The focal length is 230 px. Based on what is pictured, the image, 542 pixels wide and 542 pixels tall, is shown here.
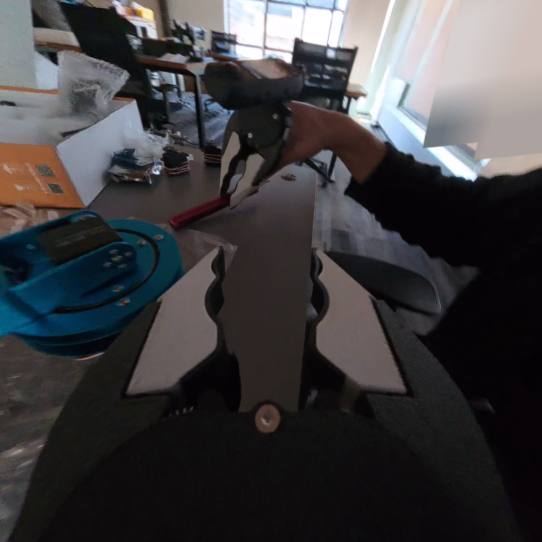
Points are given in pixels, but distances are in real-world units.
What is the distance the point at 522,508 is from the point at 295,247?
0.34 m

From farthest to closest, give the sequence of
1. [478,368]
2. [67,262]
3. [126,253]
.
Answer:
1. [478,368]
2. [126,253]
3. [67,262]

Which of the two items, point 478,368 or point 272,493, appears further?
point 478,368

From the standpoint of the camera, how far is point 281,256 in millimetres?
317

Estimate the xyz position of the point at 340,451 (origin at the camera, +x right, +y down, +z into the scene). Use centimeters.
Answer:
(1.4, 3.7, 4.6)

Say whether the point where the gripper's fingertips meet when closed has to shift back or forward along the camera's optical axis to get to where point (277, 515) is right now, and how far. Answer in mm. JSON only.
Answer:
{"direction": "back", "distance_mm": 114}

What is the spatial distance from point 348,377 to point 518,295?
0.967ft

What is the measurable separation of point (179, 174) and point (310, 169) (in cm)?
30.0

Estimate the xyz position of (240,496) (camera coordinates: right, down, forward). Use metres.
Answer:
(-0.006, 0.040, 0.041)

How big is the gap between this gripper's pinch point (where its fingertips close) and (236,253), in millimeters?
165

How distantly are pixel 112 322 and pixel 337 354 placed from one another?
0.14 m

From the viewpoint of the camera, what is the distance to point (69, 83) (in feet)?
1.41

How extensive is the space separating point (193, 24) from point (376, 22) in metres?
3.58

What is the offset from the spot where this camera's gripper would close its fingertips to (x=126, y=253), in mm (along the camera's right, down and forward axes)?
(-102, 2, 7)

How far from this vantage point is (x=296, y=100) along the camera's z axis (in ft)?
5.98

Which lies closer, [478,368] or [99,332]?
[99,332]

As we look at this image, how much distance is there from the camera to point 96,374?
0.212 feet

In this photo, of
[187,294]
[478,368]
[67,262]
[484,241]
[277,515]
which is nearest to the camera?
[277,515]

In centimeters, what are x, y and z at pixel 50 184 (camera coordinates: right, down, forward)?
(-30.3, -11.9, 31.2)

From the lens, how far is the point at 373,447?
4.7 cm

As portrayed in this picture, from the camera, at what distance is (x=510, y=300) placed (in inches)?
9.56

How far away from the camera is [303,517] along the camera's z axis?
0.04 m

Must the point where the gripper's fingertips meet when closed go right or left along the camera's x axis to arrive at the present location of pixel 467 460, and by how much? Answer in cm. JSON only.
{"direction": "right", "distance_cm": 4.2}

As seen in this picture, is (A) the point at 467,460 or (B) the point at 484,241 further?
(B) the point at 484,241

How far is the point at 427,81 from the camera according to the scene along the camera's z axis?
2889mm

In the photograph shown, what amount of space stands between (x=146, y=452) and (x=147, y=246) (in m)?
0.18

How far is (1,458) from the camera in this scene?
0.479 feet
